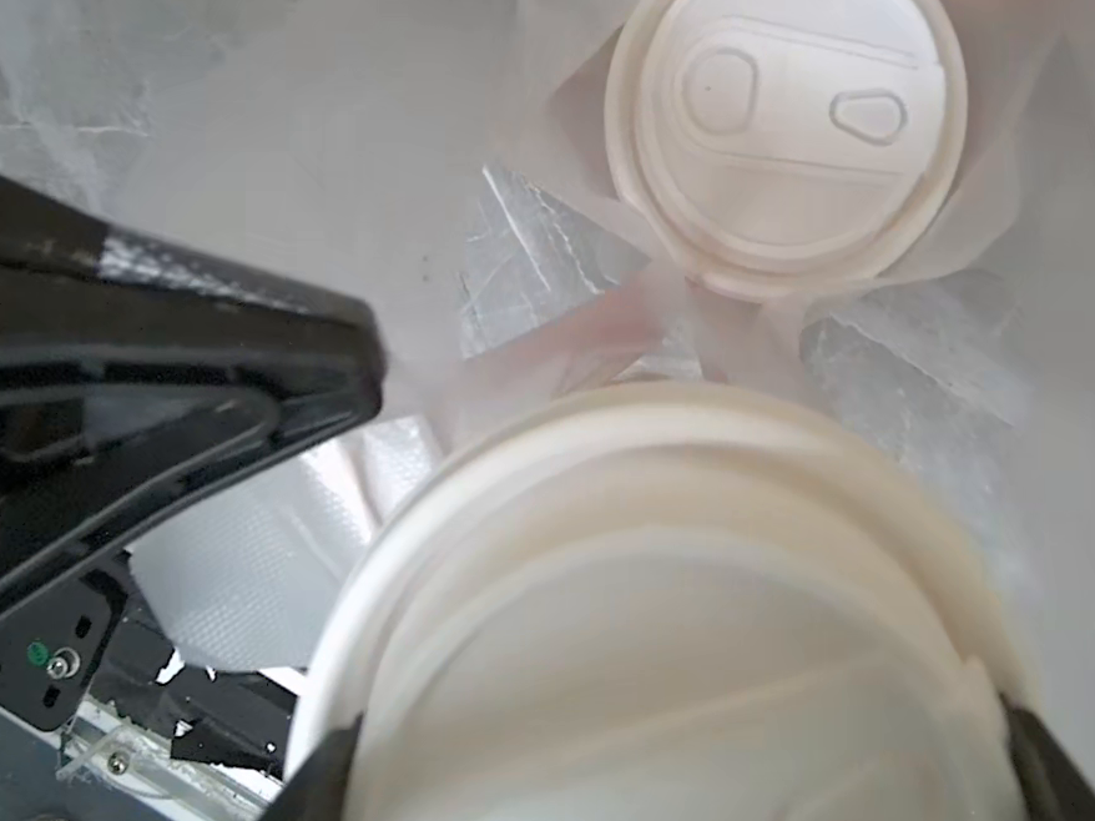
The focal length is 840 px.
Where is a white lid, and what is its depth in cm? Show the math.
Position in the image: (665, 656)
Edge pixels: (297, 716), (1002, 716)
Span in the image = 1002 - 297 = 705 px
True span ≈ 7.5 cm
Distance from the camera = focal length · true span / span in the image = 840 · 7.5 / 705 = 8.9 cm
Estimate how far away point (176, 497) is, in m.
0.120
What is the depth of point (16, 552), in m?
0.120
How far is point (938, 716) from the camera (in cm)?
8.0
